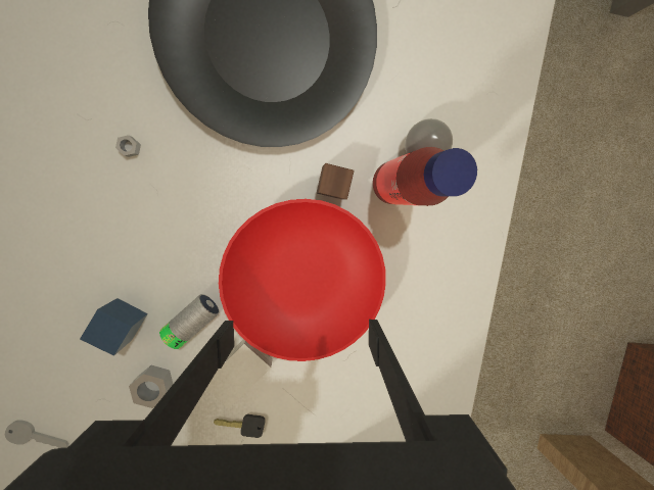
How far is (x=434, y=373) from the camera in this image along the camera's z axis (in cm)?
35.3

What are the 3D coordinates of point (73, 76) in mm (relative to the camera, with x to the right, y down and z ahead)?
(-221, -147, 272)

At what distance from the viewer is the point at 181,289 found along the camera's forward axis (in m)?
0.308

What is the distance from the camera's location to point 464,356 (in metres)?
0.354

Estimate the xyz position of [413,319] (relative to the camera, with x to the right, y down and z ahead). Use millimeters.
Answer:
(94, 81, 341)

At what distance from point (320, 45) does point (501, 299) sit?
4.632ft

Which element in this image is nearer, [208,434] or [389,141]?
[389,141]

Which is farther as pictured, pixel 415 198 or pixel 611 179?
pixel 611 179

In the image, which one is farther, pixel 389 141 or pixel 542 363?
pixel 542 363

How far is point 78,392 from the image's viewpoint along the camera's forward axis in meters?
0.312

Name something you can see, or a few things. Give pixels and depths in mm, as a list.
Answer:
- bowl [301, 280]: 316 mm
- key [245, 425]: 333 mm
- block [335, 182]: 279 mm
- ball [428, 136]: 273 mm
- bottle [425, 177]: 206 mm
- battery [189, 322]: 288 mm

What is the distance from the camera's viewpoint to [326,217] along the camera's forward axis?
11.68 inches

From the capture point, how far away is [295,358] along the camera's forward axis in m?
0.297

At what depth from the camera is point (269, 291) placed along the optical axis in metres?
0.314

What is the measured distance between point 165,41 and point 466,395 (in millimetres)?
468

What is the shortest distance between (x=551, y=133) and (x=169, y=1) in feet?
4.957

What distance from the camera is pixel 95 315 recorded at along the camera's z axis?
272 millimetres

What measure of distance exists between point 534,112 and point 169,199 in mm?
1490
